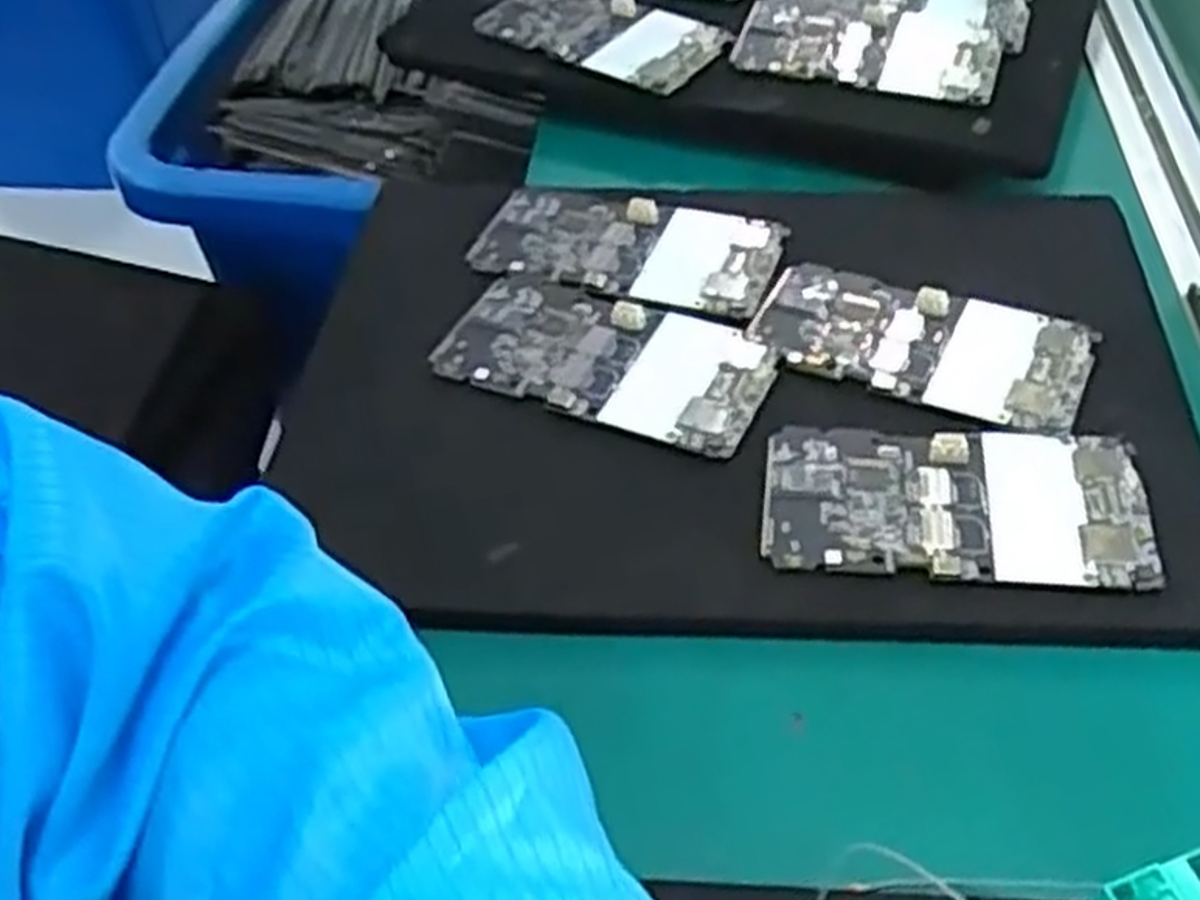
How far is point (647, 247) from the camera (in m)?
0.531
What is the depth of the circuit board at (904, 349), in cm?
48.0
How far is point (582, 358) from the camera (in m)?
0.477
